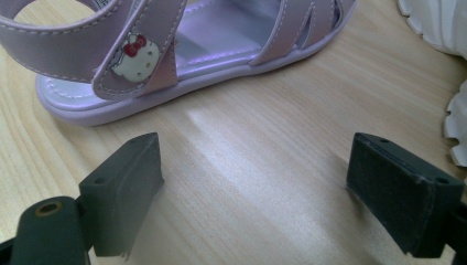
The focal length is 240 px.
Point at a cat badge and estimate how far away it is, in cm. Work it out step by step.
Location: (134, 57)
Opposite edges: (126, 78), (148, 40)
Size in pixels = sqrt((148 - 126)^2 + (78 - 40)^2) = 44 px
Real size ≈ 1.5 cm
Distance = focal length * real size / size in pixels = 240 * 1.5 / 44 = 8.2 cm
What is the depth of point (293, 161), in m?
0.106
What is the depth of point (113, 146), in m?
0.111
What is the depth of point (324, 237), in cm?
9.1
